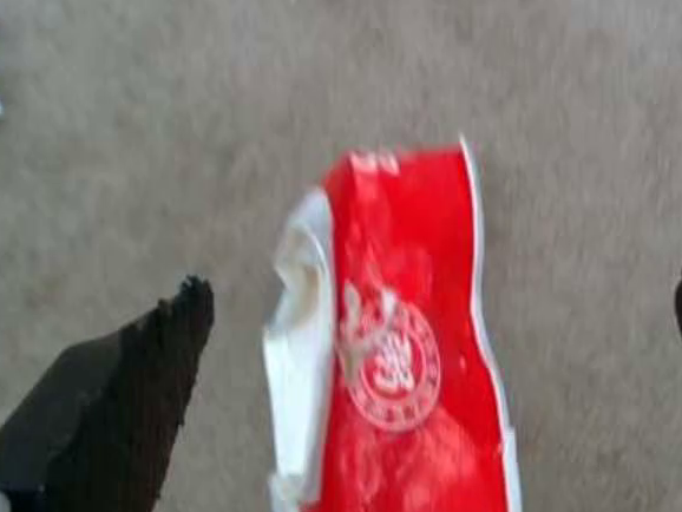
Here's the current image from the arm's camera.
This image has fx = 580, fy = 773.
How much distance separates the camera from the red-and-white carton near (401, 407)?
It's 8.5 inches away.

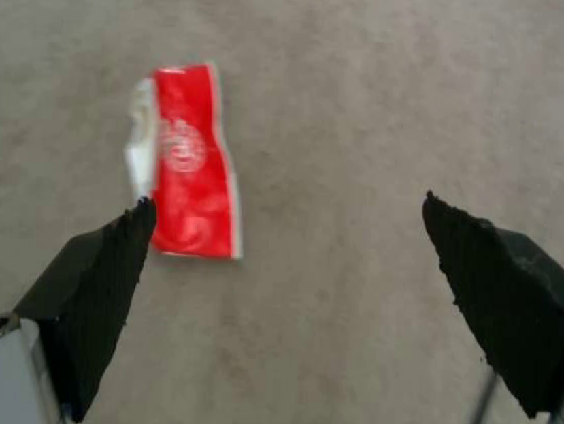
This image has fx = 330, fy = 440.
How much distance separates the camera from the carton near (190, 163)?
It's 12.2 inches away.

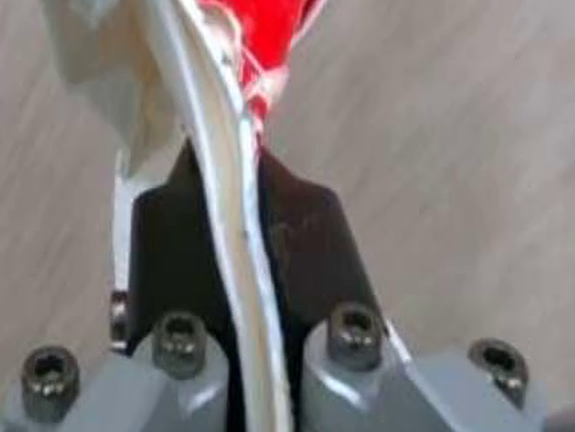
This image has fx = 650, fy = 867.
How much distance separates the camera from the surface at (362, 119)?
It's 10.1 inches away.

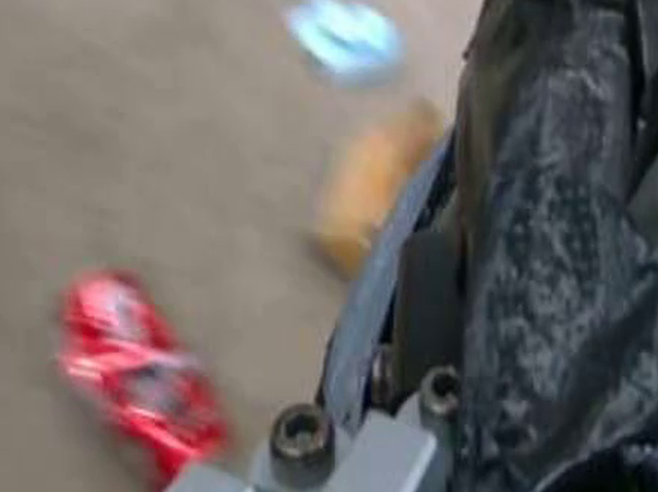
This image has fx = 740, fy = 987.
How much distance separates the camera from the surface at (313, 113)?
It's 31.4 inches away.

